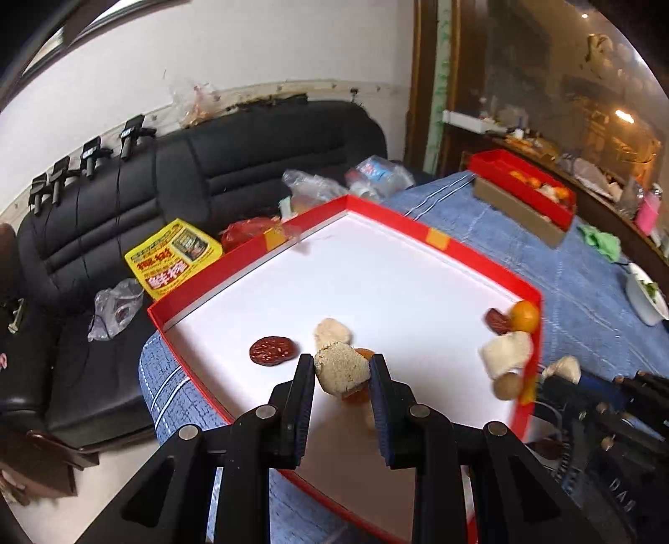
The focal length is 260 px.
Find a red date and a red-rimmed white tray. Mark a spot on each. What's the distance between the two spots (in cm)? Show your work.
Red date: pixel (273, 351), depth: about 16.1 cm
Red-rimmed white tray: pixel (460, 246), depth: about 25.5 cm
Offset across the image: about 19.8 cm
Depth offset = 25.5 - 16.1 = 9.4 cm
Total distance = sqrt(offset across the image^2 + depth offset^2) = sqrt(19.8^2 + 9.4^2) = 21.9 cm
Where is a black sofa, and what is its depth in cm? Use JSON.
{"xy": [209, 175], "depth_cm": 79.9}
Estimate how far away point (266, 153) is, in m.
0.88
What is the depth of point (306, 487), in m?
0.10
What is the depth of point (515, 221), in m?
0.38
